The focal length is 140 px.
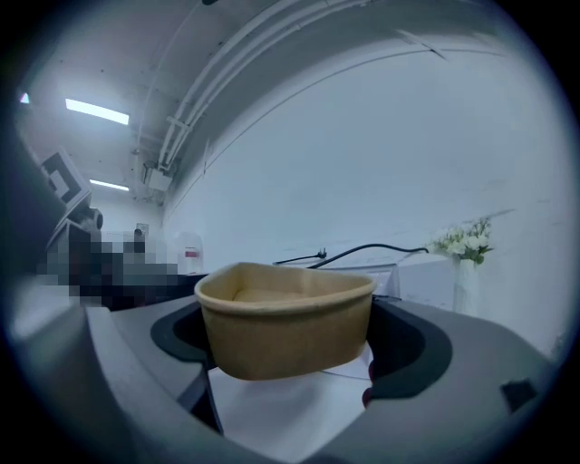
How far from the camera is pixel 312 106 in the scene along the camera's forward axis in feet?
2.396

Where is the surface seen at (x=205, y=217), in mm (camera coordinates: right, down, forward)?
(-975, -146, 1413)

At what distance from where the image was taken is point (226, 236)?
1.085 m

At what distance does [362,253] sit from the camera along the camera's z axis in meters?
0.494

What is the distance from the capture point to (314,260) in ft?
1.845

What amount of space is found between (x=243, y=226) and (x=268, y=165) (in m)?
0.463

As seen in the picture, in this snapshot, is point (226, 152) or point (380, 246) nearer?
point (380, 246)

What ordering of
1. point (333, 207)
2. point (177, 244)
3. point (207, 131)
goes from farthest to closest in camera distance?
point (207, 131)
point (177, 244)
point (333, 207)

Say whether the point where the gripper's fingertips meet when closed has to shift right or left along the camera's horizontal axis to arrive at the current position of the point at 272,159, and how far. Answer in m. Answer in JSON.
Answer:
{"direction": "left", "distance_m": 0.119}

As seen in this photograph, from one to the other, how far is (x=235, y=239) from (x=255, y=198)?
1.143 ft

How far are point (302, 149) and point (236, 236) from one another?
76.0 cm

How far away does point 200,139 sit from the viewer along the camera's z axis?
2.142 m

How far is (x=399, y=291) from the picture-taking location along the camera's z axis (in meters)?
0.164

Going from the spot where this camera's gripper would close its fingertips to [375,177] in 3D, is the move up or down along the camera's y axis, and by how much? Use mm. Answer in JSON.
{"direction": "up", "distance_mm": 273}

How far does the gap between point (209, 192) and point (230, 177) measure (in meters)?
0.455

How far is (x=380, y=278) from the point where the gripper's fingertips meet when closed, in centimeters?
19.1

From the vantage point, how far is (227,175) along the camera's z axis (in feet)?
3.967

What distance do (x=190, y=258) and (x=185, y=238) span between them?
23.1cm

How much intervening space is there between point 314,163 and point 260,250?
58.9 cm

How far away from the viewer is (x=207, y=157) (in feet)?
5.587

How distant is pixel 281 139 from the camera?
0.849 m

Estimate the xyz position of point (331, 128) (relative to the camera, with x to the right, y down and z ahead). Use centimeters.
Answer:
(22.3, -56.1, 63.9)

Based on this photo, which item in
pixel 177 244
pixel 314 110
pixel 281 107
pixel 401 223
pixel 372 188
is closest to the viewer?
pixel 401 223

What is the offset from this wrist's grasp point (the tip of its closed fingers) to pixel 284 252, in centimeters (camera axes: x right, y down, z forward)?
(-2.9, 6.7, 61.3)

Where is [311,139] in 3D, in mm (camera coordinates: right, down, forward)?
(119, -526, 706)

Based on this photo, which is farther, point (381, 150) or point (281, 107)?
point (281, 107)
